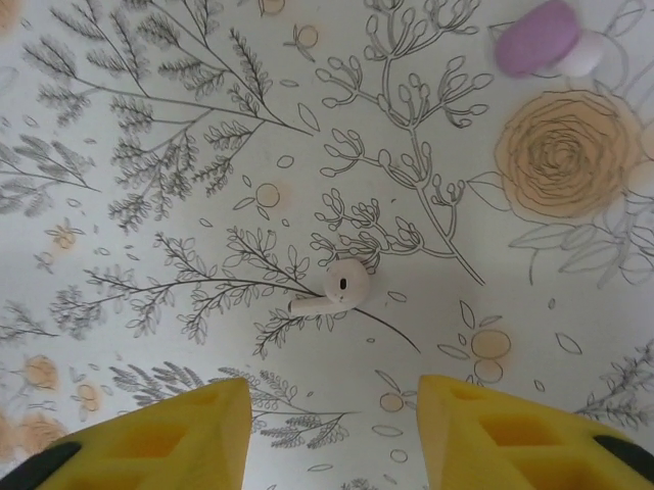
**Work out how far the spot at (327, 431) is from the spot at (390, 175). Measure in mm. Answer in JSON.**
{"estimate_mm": 103}

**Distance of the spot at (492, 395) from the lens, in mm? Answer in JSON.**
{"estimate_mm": 79}

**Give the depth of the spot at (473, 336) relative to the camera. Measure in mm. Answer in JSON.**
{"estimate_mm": 138}

